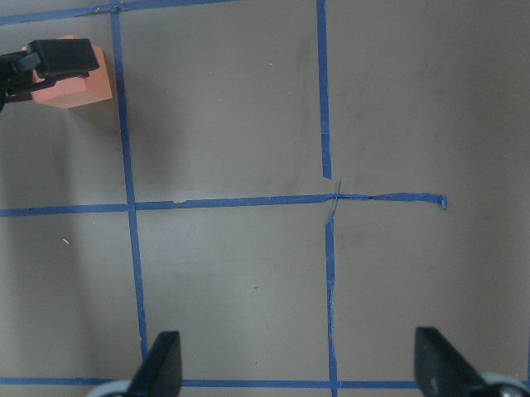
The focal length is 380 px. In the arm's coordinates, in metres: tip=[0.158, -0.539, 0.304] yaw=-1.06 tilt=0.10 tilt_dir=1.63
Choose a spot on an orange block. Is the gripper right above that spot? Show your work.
Orange block: at (76, 91)
Going straight down, the gripper lands at: (301, 231)
Offset right in the image ≈ -0.233 m
Offset up in the image ≈ 0.161 m
Image right, in the arm's axes = (cos(yaw), sin(yaw)) = (cos(-1.06), sin(-1.06)) = (0.489, -0.872)
Image up, in the arm's axes = (-sin(yaw), cos(yaw)) = (0.872, 0.489)
Move = offset right · image right + offset up · image up = -0.233 · (0.489, -0.872) + 0.161 · (0.872, 0.489) = (0.026, 0.282) m
Goal = tip + move = (0.158, -0.539) + (0.026, 0.282) = (0.184, -0.257) m
Length of the move = √(0.026² + 0.282²) = 0.283 m
Lined up (within 0.02 m)? 0.283 ≥ 0.02, so no
